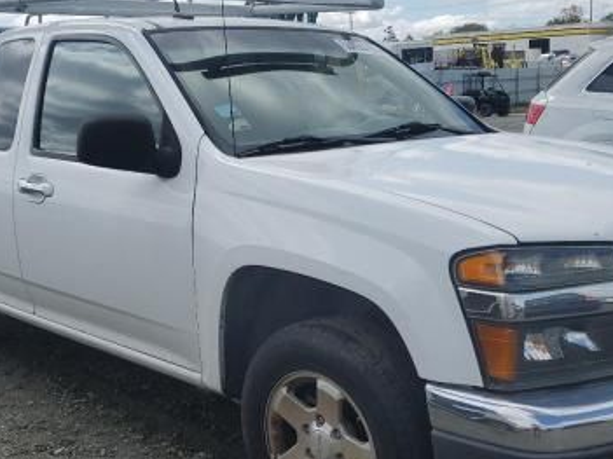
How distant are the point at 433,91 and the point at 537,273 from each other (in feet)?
6.81

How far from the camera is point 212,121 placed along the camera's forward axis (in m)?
3.34

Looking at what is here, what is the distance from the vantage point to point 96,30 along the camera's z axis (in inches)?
152

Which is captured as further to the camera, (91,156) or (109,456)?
(109,456)

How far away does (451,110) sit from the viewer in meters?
4.19

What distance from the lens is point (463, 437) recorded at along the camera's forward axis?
241 centimetres

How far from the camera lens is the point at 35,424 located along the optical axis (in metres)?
4.20

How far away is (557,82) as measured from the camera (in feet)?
24.7

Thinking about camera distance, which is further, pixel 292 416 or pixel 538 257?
pixel 292 416

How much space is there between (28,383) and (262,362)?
2.30 meters

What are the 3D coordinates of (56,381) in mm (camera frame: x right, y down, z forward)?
(-1342, 817, 4789)

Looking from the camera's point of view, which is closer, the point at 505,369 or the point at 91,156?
the point at 505,369

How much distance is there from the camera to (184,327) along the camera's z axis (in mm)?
3346

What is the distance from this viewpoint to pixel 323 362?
274 centimetres

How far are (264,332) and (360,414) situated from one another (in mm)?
699

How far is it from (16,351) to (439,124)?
2.96 m

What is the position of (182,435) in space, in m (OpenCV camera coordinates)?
(-0.56, 0.93, 4.02)

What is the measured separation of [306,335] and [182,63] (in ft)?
4.32

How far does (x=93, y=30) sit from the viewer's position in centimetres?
389

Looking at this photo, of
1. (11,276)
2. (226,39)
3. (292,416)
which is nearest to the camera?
(292,416)

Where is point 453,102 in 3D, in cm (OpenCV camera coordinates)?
(70, -61, 432)

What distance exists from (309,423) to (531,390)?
2.58 ft

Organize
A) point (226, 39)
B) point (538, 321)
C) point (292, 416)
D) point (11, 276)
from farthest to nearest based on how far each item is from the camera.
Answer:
point (11, 276), point (226, 39), point (292, 416), point (538, 321)
